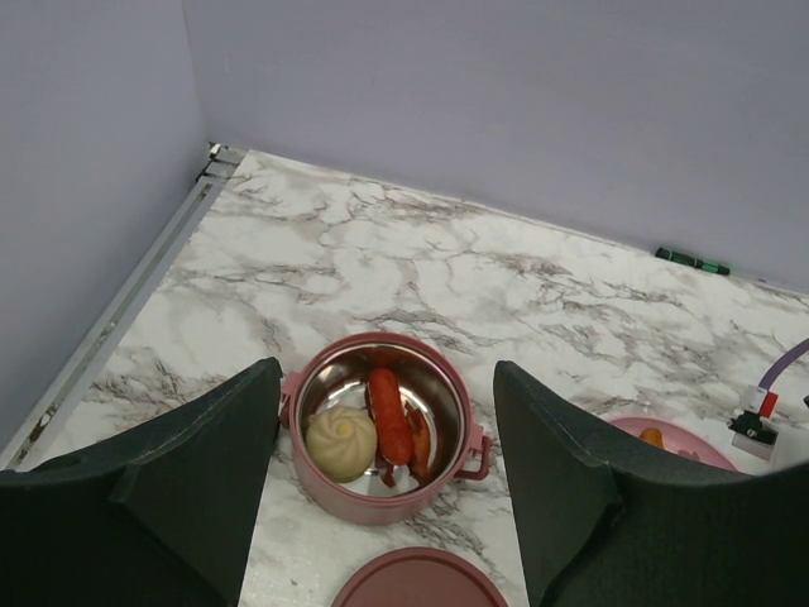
> The red sausage at (383, 386) within 50 centimetres of the fingers' ends?
(A) Yes
(B) No
(A)
> In the approach direction, what's the distance between the fingertips and the pink plate at (684, 443)?
(A) 12.3 centimetres
(B) 36.2 centimetres
(C) 21.1 centimetres
(A)
> The pink plate at (684, 443), left of the hand or right of it?
(A) left
(B) right
(B)
> Sideways, where's the maroon disc lid at (408, 576) compared to the fingertips? Answer in centimeters.
Right: 0.7 centimetres
> I'd like the distance from the camera to the maroon disc lid at (408, 576).
(A) 135.0 centimetres
(B) 37.6 centimetres
(C) 71.2 centimetres
(D) 256.0 centimetres
(B)
